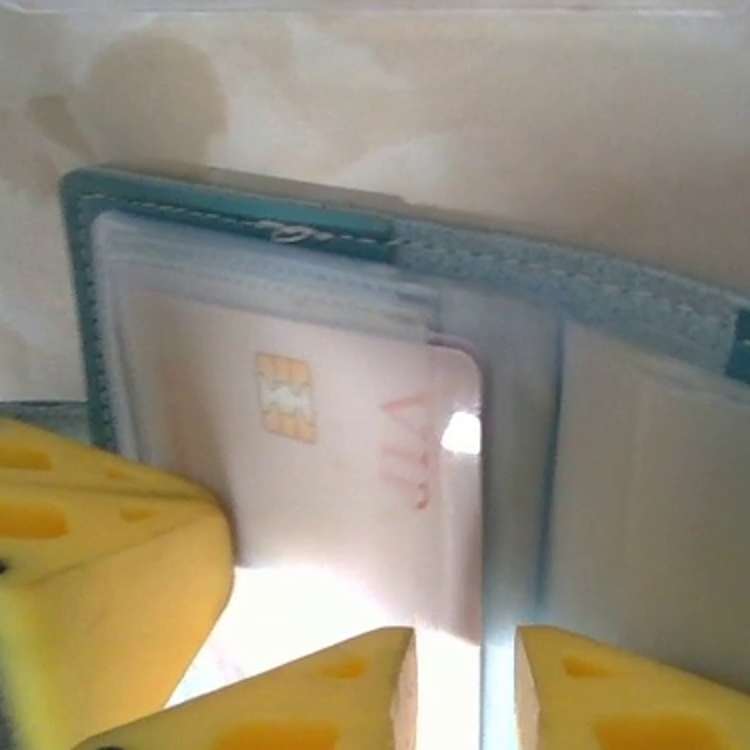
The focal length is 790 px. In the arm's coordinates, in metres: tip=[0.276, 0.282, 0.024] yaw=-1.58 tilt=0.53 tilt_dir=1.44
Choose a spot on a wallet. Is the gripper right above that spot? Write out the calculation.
Wallet: pixel (465, 429)
Where the gripper would land: (485, 640)
Offset right in the image: about -0.003 m
Offset up in the image: about 0.028 m
Image right, in the arm's axes = (cos(yaw), sin(yaw)) = (cos(-1.58), sin(-1.58)) = (-0.009, -1.000)
Image up, in the arm's axes = (-sin(yaw), cos(yaw)) = (1.000, -0.009)
Move = offset right * image right + offset up * image up = -0.003 * (-0.009, -1.000) + 0.028 * (1.000, -0.009) = (0.028, 0.003) m
Target = tip + move = (0.276, 0.282) + (0.028, 0.003) = (0.304, 0.285) m
Length of the move = sqrt(0.028^2 + 0.003^2) = 0.028 m
Lined up (within 0.02 m)? 0.028 >= 0.02, so no
